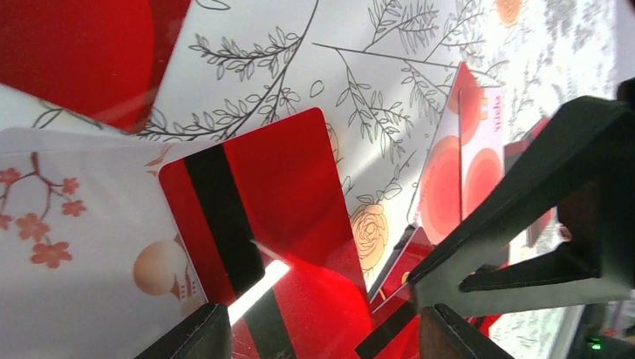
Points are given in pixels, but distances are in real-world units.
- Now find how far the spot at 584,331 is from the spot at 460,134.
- About 348 millimetres.
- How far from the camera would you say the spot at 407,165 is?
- About 156 millimetres.
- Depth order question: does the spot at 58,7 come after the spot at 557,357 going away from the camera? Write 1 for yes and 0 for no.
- 0
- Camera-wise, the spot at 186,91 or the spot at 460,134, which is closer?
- The spot at 186,91.
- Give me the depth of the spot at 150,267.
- About 86 millimetres.
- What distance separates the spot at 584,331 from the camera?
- About 391 millimetres.
